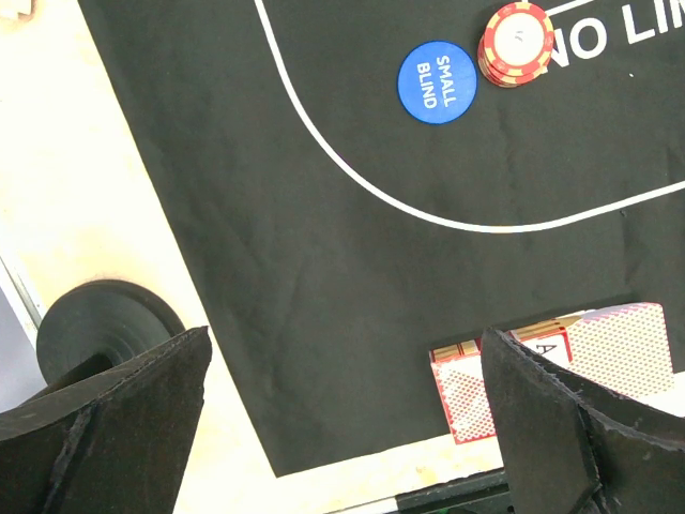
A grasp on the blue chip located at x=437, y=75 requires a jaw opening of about 4.8cm.
